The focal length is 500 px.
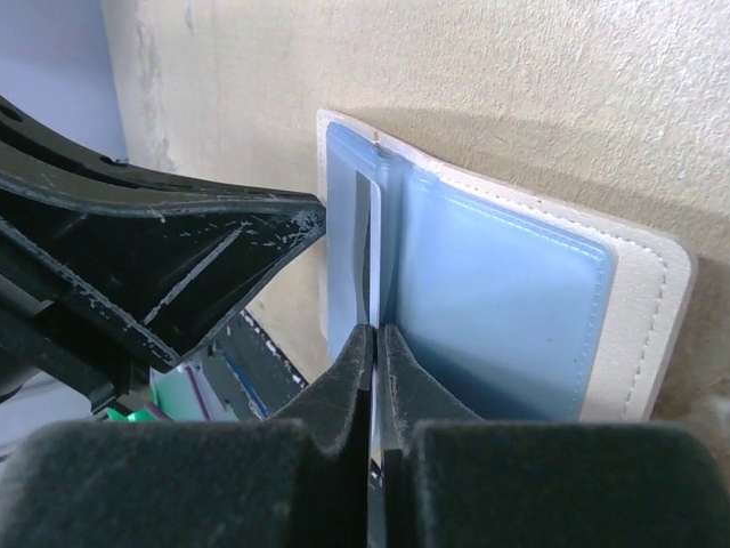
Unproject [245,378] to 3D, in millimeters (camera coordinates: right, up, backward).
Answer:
(-89, -79, -374)

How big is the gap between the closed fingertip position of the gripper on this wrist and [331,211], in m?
0.059

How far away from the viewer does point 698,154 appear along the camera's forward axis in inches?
3.49

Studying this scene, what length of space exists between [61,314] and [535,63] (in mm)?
162

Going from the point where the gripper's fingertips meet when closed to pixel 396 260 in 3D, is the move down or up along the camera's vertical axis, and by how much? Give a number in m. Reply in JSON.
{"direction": "up", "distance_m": 0.021}

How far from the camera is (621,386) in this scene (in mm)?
87

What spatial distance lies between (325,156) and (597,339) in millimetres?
131

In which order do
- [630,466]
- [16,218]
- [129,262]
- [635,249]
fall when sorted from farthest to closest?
[129,262] → [16,218] → [635,249] → [630,466]

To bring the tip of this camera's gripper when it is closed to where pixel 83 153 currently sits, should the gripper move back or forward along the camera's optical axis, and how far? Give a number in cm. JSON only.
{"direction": "forward", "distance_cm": 2.8}

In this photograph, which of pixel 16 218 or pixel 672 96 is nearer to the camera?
pixel 672 96

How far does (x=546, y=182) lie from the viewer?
0.118 meters

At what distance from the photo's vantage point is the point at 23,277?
14.5 cm

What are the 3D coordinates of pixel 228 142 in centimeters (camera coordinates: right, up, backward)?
(-8.2, 8.0, -30.5)

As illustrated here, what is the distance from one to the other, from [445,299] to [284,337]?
0.189 metres

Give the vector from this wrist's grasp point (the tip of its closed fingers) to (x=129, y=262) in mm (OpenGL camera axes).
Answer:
(-82, 22, -18)

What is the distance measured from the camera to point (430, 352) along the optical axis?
0.432ft

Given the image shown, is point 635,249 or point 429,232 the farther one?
point 429,232

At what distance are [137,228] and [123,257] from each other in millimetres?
11

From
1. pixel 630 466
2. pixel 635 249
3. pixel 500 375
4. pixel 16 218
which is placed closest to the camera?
pixel 630 466

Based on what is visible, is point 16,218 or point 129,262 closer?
point 16,218

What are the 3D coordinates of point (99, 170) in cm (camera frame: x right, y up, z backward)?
(-9.0, 3.5, -17.1)

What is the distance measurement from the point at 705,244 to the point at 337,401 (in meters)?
0.075

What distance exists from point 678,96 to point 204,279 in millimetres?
153

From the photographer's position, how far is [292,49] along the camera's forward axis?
21.2 cm

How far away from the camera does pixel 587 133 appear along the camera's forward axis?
4.20 inches

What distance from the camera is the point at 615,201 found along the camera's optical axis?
10.4 centimetres

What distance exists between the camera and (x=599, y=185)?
107 mm
